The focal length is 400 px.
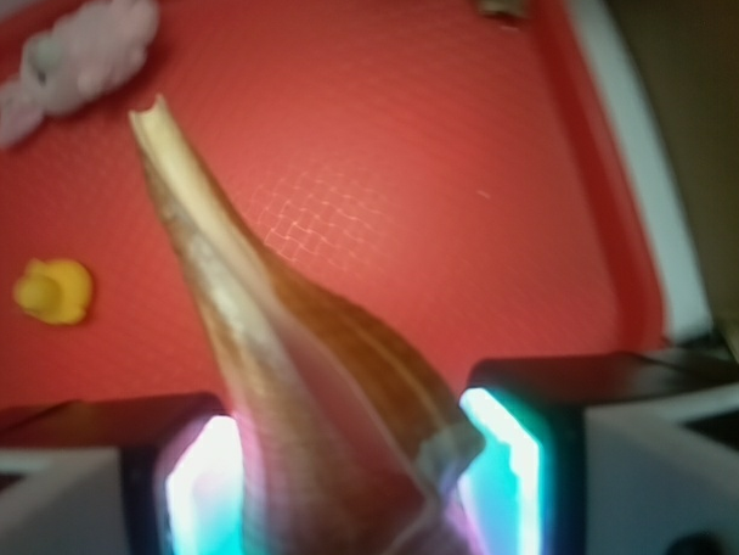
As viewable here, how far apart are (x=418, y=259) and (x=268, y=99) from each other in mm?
117

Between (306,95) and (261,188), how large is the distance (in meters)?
0.06

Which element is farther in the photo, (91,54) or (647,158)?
(647,158)

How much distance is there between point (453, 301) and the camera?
0.21 meters

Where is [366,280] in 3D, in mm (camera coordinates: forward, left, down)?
(210, 2, 2)

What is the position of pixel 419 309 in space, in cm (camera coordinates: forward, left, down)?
(21.3, -2.7, 1.7)

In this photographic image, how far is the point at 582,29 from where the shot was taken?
0.758ft

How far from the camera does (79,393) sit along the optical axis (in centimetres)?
19.2

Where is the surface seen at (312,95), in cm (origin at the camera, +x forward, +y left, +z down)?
(21.1, 3.0, -9.7)

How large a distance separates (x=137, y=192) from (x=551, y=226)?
222mm

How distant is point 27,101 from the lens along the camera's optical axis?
0.18 meters

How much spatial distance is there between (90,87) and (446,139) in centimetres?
18.0

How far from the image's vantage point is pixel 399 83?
0.22m

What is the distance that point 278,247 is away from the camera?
205mm

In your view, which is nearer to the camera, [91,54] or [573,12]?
[91,54]

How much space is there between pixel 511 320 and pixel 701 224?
0.13m

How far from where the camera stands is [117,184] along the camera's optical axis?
0.20 m

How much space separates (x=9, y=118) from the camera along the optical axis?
0.18m

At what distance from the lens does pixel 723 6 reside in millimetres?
164

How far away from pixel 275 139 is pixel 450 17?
0.12 m
